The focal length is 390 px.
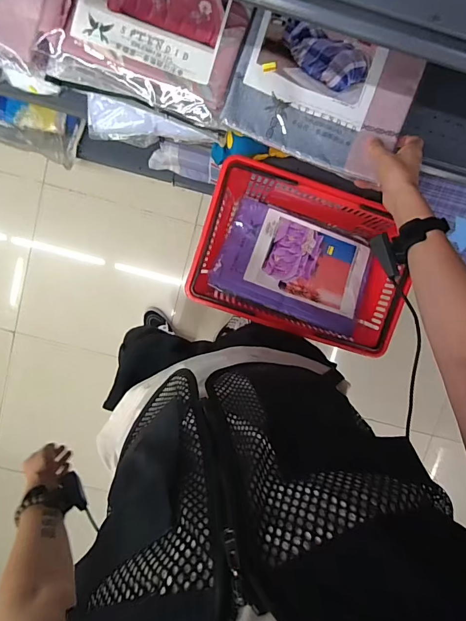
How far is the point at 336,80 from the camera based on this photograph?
0.624 m

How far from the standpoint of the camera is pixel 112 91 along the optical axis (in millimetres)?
604

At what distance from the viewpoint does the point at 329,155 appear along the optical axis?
0.637 m

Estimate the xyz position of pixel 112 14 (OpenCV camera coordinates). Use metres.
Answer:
(-0.176, -0.431, 0.564)

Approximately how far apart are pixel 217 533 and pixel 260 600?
5.0cm

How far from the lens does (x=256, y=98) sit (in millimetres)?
610

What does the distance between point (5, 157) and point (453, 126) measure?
1.441m

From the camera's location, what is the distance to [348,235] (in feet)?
3.291

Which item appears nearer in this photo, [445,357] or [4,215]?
[445,357]

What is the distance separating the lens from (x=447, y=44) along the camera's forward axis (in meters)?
0.399

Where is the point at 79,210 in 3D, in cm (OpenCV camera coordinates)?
(-63.3, -41.3, 159.4)

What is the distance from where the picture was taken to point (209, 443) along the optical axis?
35.8 centimetres

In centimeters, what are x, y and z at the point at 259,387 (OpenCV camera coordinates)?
(3.4, 9.8, 49.2)

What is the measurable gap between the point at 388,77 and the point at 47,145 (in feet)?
3.730

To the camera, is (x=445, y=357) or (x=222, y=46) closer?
(x=445, y=357)

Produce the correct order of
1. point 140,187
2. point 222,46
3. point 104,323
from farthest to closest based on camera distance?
point 104,323, point 140,187, point 222,46

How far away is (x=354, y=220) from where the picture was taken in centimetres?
97.9

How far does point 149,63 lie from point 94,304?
3.916 ft

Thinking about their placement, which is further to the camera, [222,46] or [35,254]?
[35,254]

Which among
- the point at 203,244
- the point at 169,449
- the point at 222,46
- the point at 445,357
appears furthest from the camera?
the point at 203,244

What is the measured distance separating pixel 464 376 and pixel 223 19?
0.593 m

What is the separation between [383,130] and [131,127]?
1.997 feet

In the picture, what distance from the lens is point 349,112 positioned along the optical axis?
632mm
